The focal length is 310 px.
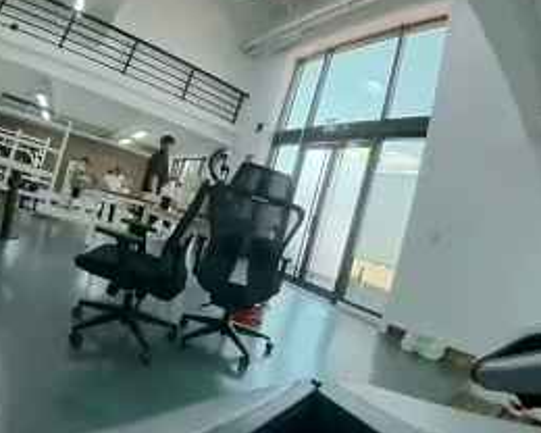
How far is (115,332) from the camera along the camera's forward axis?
1726 millimetres

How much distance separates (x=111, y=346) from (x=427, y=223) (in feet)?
10.086

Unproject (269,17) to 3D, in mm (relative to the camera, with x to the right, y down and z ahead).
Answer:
(-118, -4517, 6573)

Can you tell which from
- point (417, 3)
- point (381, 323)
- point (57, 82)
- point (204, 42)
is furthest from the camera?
point (204, 42)

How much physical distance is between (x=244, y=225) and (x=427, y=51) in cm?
414.0

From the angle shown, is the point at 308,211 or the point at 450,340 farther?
the point at 308,211

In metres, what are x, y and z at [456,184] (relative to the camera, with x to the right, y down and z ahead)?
(1.951, -0.361, 2.969)

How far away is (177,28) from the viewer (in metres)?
5.973

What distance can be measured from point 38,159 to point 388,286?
6594mm

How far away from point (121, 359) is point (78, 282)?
1.201 metres

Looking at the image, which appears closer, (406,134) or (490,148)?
(490,148)

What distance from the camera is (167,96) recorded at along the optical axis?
5.929 metres

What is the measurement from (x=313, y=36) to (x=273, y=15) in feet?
5.114

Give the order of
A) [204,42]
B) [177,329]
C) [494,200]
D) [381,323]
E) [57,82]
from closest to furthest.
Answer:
[177,329], [494,200], [381,323], [57,82], [204,42]

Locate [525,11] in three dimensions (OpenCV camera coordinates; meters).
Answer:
(1.534, -1.322, 1.395)

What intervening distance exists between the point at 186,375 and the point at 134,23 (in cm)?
645.9

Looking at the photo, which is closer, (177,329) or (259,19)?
(177,329)

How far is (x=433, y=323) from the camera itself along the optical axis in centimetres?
282.1

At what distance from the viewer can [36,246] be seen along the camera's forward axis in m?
2.898

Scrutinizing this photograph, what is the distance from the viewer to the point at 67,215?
5.204 metres

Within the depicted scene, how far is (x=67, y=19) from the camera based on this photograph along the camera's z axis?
15.523ft

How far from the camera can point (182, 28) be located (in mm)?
6022

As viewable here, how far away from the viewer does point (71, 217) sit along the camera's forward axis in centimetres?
520.8
